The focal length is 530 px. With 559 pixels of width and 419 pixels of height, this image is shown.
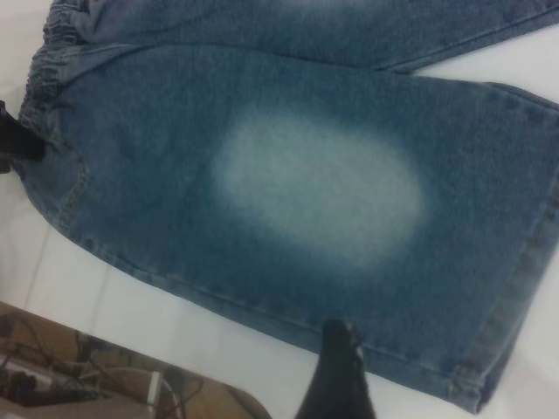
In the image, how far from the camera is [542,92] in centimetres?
34.7

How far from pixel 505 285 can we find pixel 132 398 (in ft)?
3.707

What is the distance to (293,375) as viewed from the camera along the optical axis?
1.229 feet

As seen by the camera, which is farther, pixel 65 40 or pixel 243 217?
pixel 65 40

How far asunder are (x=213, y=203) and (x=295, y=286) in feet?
0.337

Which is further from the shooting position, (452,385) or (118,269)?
(118,269)

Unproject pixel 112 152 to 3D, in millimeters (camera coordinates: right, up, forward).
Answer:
(-151, 58, 496)

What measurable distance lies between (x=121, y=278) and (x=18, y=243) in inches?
5.67

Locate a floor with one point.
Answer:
[202,397]

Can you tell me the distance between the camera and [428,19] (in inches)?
15.43

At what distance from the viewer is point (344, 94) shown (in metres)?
0.403

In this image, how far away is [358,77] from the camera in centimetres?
40.2

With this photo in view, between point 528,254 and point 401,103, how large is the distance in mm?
134

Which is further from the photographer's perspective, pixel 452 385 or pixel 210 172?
pixel 210 172

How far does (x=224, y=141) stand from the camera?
444mm

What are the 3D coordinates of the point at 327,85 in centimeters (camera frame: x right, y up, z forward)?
(4.1, 9.9, 41.1)

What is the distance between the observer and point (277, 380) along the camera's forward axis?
0.380 m

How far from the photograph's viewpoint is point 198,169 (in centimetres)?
44.9
